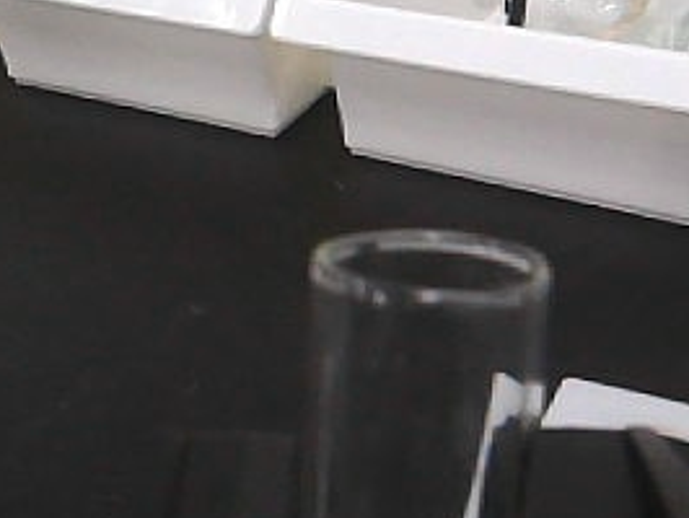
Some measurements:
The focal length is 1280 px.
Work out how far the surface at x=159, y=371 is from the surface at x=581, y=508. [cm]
That's roughly 27.3 cm.
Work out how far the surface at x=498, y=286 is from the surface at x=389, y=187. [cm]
That's roughly 33.5 cm.
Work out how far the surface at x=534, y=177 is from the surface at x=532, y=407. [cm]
That's roughly 32.5 cm.
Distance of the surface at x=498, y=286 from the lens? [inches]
Looks like 4.2 in.
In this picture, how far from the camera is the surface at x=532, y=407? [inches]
About 4.3 in from the camera.
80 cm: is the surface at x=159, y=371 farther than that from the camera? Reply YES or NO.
NO
